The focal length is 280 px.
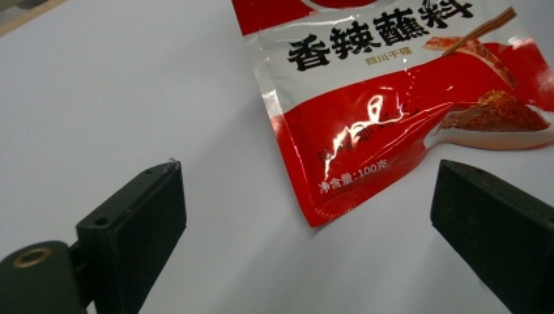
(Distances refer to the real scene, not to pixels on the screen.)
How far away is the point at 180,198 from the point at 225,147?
0.327 feet

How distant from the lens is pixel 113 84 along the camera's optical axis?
24.0 cm

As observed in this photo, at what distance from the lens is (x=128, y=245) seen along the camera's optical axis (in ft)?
0.211

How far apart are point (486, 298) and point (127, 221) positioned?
0.147 meters

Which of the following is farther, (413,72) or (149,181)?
(413,72)

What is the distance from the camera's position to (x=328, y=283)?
13.5 centimetres

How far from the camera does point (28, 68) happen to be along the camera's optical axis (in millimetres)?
270

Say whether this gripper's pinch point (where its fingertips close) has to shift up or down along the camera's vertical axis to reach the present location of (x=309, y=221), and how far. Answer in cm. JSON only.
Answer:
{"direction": "down", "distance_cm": 2.6}

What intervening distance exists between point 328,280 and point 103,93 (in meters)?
0.226

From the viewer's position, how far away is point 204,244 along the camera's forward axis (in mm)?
154

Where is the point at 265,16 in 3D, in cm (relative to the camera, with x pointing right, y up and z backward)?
(-0.7, 8.7, -17.4)

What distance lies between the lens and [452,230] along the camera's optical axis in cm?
8.7

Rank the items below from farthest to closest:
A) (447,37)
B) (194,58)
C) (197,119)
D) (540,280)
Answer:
(194,58)
(197,119)
(447,37)
(540,280)

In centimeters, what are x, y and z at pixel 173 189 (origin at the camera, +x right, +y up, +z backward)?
(-3.1, -1.0, -8.4)

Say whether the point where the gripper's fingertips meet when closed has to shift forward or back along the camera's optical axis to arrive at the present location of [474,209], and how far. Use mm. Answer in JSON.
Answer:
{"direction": "back", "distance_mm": 37}

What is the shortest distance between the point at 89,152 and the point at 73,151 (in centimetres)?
1.4

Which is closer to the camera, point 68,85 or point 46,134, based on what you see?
point 46,134

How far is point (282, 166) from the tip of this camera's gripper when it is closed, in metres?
0.060

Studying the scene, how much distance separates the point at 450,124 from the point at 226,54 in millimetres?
177

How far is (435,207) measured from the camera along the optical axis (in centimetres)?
9.4

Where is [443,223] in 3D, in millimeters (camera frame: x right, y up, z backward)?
(53, -21, -91)

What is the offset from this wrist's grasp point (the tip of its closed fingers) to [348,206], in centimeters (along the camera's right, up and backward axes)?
(2.8, -1.9, -3.8)

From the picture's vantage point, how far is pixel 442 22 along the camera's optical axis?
0.549 ft

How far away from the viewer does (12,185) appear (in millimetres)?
195

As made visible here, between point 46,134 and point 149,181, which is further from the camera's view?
point 46,134

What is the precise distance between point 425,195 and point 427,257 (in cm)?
3.3

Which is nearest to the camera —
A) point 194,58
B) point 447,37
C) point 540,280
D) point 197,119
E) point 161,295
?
point 540,280
